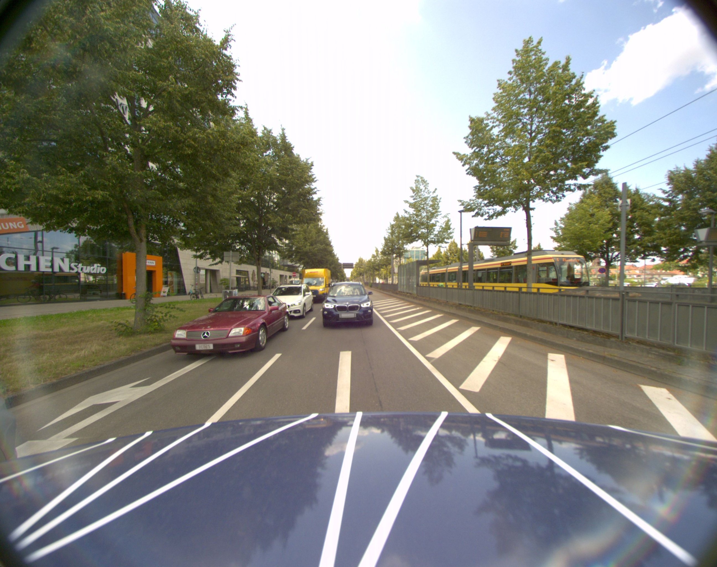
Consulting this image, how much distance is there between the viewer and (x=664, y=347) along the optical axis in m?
4.09

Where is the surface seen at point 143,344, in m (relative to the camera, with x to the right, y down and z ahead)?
(-5.75, 1.54, 6.70)

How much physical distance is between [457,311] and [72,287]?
5360cm

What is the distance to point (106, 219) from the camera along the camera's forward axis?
6.31 metres

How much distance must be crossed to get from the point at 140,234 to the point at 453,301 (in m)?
12.3

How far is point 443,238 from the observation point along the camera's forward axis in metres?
16.9

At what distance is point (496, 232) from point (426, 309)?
5491 millimetres

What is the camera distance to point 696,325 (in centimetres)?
371

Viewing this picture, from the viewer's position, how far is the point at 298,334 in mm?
8660

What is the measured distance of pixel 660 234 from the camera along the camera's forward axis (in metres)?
22.5

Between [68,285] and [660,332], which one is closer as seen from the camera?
[660,332]

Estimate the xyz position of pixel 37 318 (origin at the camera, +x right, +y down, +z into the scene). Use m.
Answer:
(-13.38, 1.32, 10.44)

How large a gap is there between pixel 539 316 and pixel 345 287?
6.50 meters

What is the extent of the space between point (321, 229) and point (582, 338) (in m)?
34.1

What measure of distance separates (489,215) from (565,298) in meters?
4.23

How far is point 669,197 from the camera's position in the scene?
68.3 ft

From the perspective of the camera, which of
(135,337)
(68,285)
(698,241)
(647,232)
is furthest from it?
(68,285)

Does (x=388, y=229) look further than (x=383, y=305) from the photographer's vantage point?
Yes

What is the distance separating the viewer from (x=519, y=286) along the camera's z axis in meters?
17.3

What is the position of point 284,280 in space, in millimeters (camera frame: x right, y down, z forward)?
(-22664, -1903, 75509)

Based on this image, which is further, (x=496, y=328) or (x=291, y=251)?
(x=291, y=251)

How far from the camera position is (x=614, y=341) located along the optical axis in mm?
4871

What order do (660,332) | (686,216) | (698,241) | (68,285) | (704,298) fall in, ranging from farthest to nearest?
1. (68,285)
2. (686,216)
3. (704,298)
4. (698,241)
5. (660,332)
